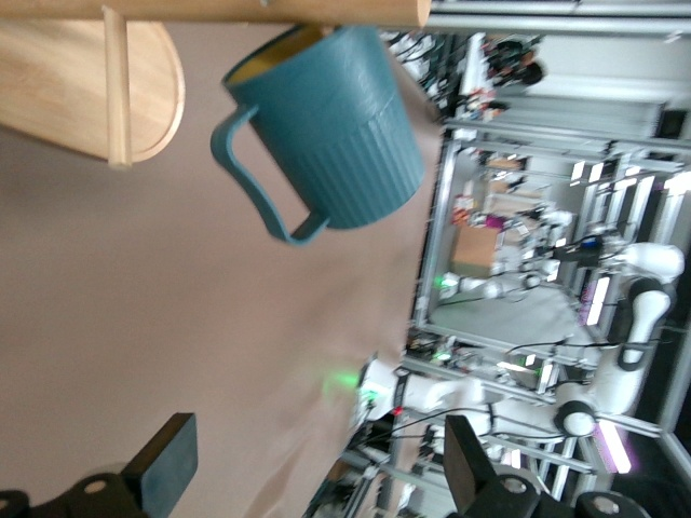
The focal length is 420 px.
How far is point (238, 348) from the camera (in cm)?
63.5
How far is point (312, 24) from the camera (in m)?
0.181
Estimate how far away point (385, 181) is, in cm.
22.4
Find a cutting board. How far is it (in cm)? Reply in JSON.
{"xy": [51, 58], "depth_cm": 30.1}
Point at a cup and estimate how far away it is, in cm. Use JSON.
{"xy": [317, 96], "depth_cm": 18.9}
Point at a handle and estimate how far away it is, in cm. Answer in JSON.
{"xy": [313, 226], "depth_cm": 23.2}
